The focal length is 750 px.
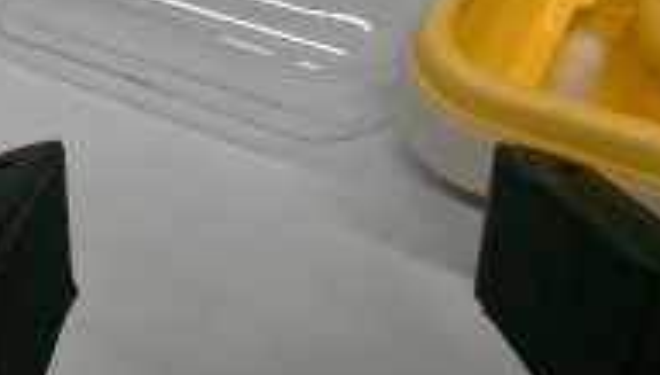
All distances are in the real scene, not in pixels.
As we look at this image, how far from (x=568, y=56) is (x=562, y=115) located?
0.054 metres

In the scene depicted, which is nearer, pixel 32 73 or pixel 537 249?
pixel 537 249

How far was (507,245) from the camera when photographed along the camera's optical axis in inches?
3.98

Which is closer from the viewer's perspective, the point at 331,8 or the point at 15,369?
the point at 15,369

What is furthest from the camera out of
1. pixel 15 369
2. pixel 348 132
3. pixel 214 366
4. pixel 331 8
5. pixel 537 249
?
pixel 331 8

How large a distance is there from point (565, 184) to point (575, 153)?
51 mm

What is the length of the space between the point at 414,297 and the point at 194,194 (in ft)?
0.178

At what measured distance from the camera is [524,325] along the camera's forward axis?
9.7 cm

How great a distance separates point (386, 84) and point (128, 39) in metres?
0.072

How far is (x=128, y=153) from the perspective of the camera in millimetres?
178

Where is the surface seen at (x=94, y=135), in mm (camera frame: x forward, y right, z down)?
(182, -59, -13)

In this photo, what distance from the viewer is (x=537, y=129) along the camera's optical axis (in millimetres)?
142

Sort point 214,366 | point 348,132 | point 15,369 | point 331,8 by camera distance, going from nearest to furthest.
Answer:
point 15,369
point 214,366
point 348,132
point 331,8

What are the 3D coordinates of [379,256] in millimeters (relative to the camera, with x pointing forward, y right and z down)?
(163, 10, 14)

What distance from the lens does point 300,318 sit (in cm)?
15.3

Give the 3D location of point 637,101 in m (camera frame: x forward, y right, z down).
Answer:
(0.150, 0.057, -0.016)

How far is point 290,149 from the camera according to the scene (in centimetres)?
18.0

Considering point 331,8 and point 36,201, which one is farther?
point 331,8

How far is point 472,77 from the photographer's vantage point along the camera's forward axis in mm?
144

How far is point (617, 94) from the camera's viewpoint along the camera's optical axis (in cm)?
15.5

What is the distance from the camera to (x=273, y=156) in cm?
17.9

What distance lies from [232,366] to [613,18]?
106mm
